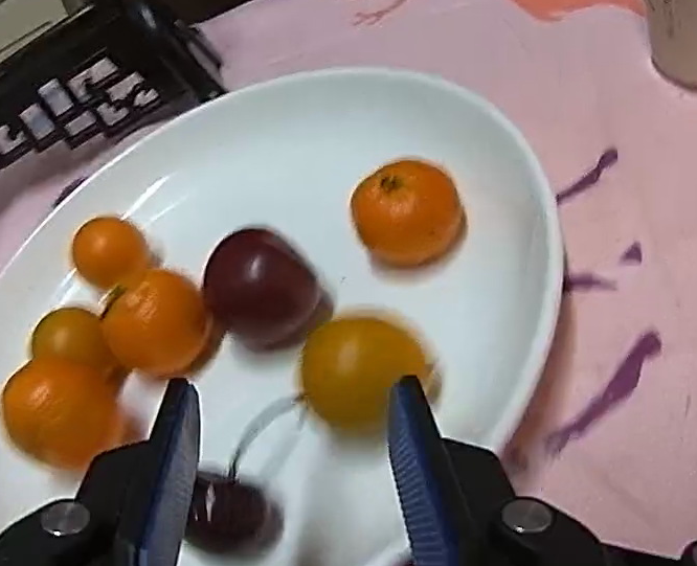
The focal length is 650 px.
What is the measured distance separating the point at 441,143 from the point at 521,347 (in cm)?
10.8

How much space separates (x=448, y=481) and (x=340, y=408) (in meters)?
0.083

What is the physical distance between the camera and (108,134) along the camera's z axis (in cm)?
39.4

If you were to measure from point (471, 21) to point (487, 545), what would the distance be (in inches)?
12.59

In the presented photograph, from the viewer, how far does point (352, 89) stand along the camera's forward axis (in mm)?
277

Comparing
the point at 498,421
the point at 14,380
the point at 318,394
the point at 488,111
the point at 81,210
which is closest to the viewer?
the point at 498,421

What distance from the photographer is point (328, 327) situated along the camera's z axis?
17.8cm

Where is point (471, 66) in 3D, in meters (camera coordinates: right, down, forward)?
(0.063, -0.108, 0.308)

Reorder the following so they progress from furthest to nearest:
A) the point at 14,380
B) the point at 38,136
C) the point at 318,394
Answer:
the point at 38,136
the point at 14,380
the point at 318,394

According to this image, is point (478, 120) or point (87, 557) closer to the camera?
point (87, 557)

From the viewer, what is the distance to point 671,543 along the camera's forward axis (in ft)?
0.461

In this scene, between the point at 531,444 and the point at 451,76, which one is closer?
the point at 531,444

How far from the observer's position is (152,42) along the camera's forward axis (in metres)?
0.337

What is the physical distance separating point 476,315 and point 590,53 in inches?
6.24

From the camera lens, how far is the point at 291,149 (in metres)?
0.293

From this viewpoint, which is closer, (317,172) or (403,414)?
(403,414)

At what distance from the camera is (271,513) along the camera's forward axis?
0.187 metres

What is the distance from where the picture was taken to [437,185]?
214 mm

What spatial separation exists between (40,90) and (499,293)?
31.7cm

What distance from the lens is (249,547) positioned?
18.1 centimetres

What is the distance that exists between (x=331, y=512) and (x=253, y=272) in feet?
0.262

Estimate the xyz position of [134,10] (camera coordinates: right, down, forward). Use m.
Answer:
(-0.123, -0.157, 0.335)

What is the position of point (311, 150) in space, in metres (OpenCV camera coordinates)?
(-0.017, -0.060, 0.288)
